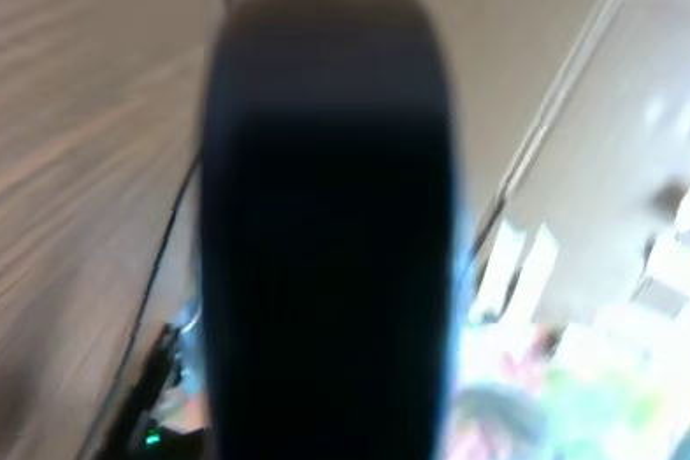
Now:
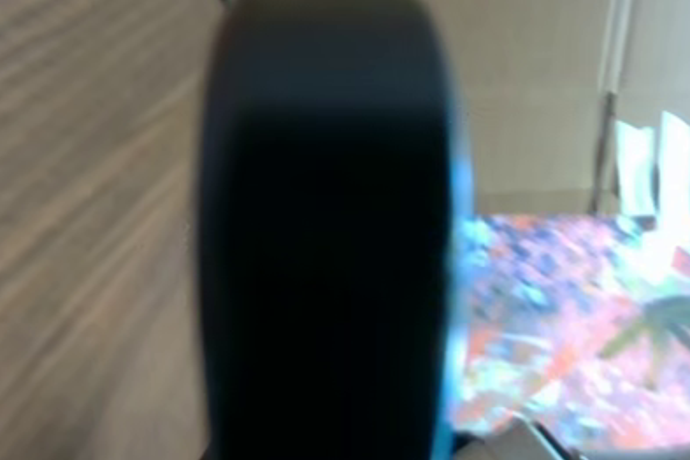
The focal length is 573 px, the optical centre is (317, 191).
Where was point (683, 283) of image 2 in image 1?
[499, 382]
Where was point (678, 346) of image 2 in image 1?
[476, 434]
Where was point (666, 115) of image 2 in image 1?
[543, 226]
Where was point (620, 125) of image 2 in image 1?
[503, 224]
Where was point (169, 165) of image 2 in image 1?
[128, 140]
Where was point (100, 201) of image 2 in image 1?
[65, 163]
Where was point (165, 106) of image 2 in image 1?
[147, 82]
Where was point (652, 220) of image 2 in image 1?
[497, 315]
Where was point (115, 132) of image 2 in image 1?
[101, 98]
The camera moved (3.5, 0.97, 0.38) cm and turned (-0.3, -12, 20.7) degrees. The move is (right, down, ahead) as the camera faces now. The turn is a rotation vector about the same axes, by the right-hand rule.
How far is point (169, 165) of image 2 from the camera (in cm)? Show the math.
Match in image 1: (128, 140)
Lens distortion: small
Corrected for the turn = (128, 140) rotated by (0.3, 12, -20.7) degrees = (246, 185)
Parallax in x = 246 - 169 = 77 px
Pixels from centre = 246 - 317 = -71 px
Depth = (focal length * move right - pixels from centre * move ahead) / parallax = (573 * 3.5 - (-71) * 0.38) / 77 = (2005.5 - (-26.98)) / 77 = 2032.48 / 77 = 26.4 cm
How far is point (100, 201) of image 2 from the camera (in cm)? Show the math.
Match in image 1: (65, 163)
Lens distortion: small
Corrected for the turn = (65, 163) rotated by (0.3, 12, -20.7) degrees = (201, 226)
Parallax in x = 201 - 100 = 101 px
Pixels from centre = 201 - 317 = -116 px
Depth = (focal length * move right - pixels from centre * move ahead) / parallax = (573 * 3.5 - (-116) * 0.38) / 101 = (2005.5 - (-44.08)) / 101 = 2049.58 / 101 = 20.3 cm
